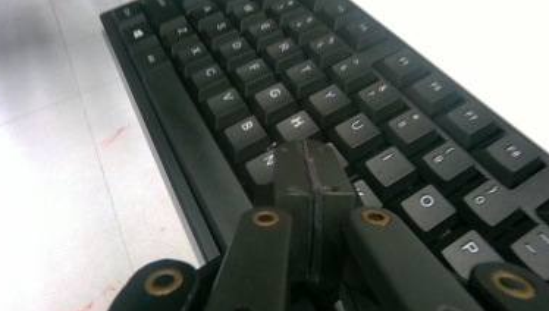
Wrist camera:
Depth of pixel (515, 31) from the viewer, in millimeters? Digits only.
182
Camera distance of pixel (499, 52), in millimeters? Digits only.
174
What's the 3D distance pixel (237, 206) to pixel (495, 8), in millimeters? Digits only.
201
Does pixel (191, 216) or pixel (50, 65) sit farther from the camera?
pixel (50, 65)
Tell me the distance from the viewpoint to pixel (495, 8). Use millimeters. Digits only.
194
